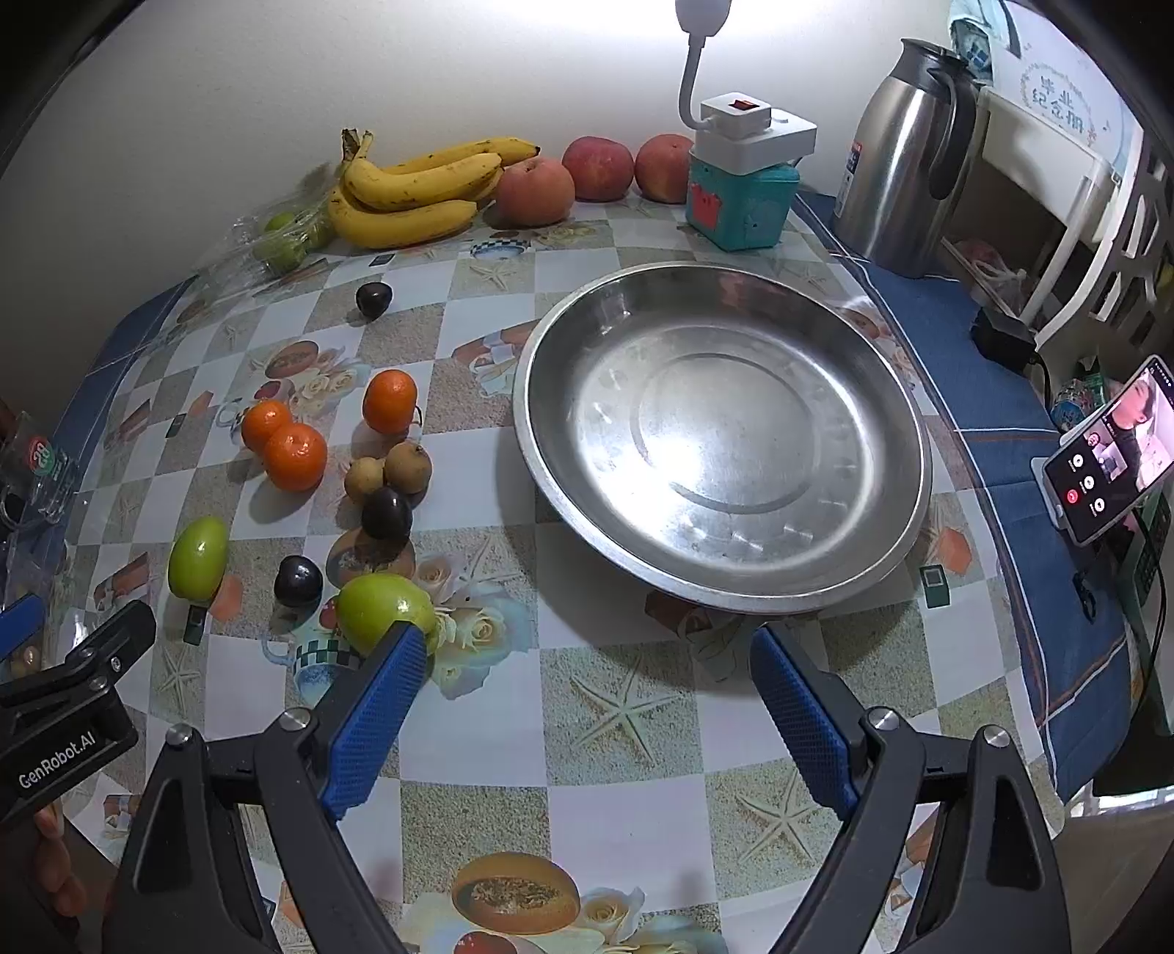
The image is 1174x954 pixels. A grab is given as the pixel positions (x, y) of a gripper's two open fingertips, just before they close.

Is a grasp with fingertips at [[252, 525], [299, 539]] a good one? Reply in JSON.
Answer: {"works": false, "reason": "misses"}

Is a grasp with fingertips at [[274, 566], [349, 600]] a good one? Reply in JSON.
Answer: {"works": true}

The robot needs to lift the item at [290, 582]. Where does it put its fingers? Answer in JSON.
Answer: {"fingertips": [[273, 572], [343, 609]]}

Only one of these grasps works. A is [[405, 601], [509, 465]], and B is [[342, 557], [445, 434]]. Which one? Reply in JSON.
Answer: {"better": "B", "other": "misses"}

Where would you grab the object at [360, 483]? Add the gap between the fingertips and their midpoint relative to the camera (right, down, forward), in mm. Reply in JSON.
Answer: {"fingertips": [[344, 533], [445, 448]], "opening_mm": 72, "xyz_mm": [-101, -8, 226]}

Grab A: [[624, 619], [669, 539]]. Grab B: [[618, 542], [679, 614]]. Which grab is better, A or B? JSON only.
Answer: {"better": "A", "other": "too_narrow"}

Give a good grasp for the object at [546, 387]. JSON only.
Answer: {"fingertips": [[525, 563], [625, 478]]}

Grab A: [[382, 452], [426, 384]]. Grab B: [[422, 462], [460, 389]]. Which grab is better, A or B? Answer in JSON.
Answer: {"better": "A", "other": "misses"}

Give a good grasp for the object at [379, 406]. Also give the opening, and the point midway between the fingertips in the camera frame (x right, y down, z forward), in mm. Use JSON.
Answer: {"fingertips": [[356, 440], [437, 391]], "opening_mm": 57, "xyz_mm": [-111, -53, 246]}

